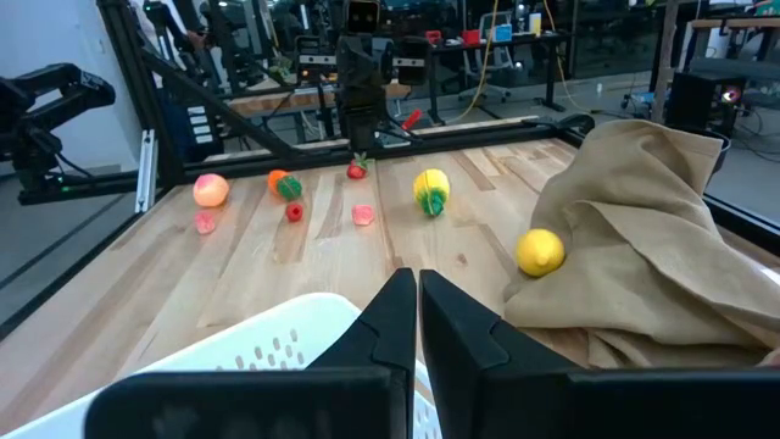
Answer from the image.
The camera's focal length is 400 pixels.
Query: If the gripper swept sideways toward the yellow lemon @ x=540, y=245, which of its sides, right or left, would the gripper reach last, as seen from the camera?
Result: right
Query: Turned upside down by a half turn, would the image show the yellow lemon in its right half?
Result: no
